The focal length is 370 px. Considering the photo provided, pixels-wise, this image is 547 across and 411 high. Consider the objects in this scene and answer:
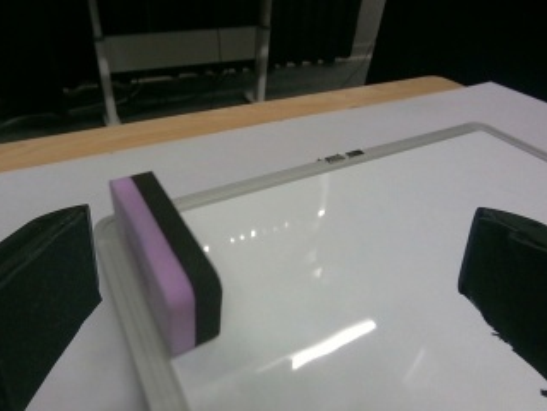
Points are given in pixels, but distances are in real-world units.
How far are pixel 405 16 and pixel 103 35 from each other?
115.7cm

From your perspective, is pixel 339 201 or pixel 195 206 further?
pixel 339 201

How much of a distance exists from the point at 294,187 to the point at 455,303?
0.147m

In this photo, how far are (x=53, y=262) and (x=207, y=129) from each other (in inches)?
15.06

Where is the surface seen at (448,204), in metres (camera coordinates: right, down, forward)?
(0.148, -0.001, 0.328)

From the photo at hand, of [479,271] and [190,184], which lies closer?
[479,271]

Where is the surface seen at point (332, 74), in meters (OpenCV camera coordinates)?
(0.384, -0.865, 2.491)

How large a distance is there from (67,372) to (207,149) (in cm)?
24.2

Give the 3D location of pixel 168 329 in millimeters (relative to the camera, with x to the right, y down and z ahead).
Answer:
(-52, 61, 179)

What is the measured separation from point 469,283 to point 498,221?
17 mm

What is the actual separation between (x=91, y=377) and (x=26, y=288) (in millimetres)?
153

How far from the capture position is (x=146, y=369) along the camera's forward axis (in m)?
0.183

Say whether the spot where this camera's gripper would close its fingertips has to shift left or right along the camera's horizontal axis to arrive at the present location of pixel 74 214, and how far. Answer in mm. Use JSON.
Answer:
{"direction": "left", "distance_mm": 44}

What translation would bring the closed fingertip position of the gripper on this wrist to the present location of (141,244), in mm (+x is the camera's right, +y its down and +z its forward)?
(-69, 13, 75)

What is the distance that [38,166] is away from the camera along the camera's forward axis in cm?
32.7

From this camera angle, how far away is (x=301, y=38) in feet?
7.768

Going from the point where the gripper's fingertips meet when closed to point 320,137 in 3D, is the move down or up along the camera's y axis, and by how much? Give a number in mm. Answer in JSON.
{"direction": "up", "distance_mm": 83}

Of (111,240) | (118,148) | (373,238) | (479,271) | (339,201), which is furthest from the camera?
(118,148)

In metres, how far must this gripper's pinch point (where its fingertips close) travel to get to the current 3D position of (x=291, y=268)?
0.142

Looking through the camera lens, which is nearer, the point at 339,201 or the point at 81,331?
the point at 81,331

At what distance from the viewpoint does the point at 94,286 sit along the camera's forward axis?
85mm

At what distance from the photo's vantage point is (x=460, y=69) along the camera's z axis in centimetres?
111.5

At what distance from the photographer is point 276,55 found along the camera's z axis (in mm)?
2346

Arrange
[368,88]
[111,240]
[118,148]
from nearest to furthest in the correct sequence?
[111,240], [118,148], [368,88]

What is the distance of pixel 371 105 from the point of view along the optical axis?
50.8 cm

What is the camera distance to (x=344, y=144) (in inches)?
16.15

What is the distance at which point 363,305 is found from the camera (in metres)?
0.234
